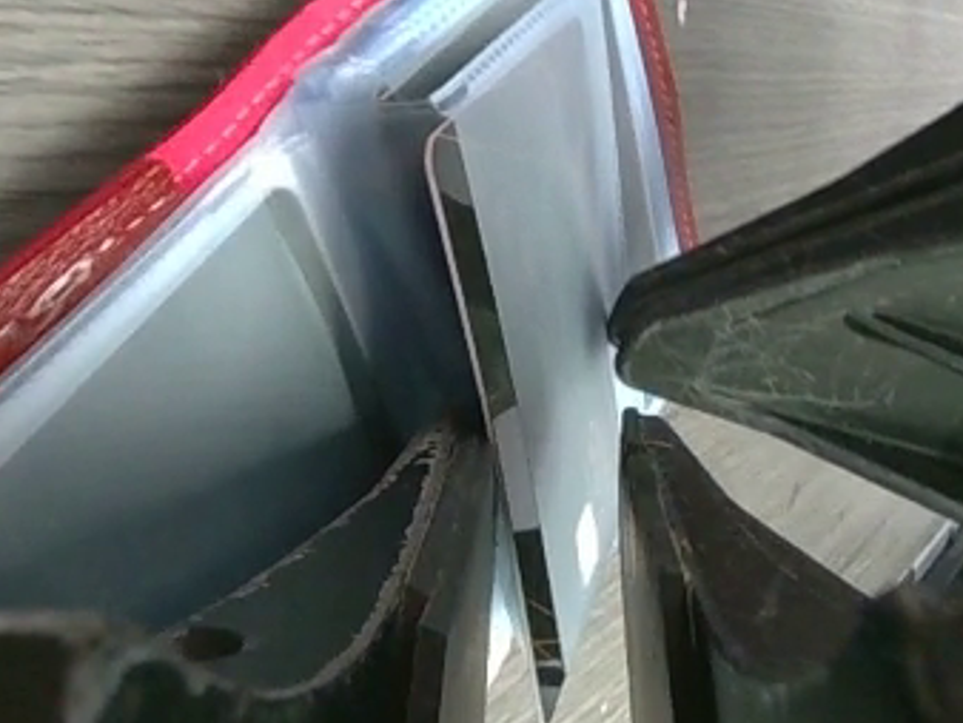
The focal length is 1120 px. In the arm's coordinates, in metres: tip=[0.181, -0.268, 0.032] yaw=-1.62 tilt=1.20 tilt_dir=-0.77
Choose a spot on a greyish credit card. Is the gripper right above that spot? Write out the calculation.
Greyish credit card: pixel (551, 513)
Spot straight below the gripper: (550, 438)
Offset right in the picture: about 0.000 m
Offset up in the picture: about -0.011 m
Picture right, in the arm's axes = (cos(yaw), sin(yaw)) = (cos(-1.62), sin(-1.62)) = (-0.049, -0.999)
Picture up, in the arm's axes = (-sin(yaw), cos(yaw)) = (0.999, -0.049)
Move = offset right * picture right + offset up * picture up = 0.000 * (-0.049, -0.999) + (-0.011) * (0.999, -0.049) = (-0.011, 0.001) m
New position = tip + move = (0.181, -0.268) + (-0.011, 0.001) = (0.170, -0.267) m
Distance to move = sqrt((-0.011)^2 + 0.001^2) = 0.011 m
Lined up (within 0.02 m)? 0.011 < 0.02, so yes
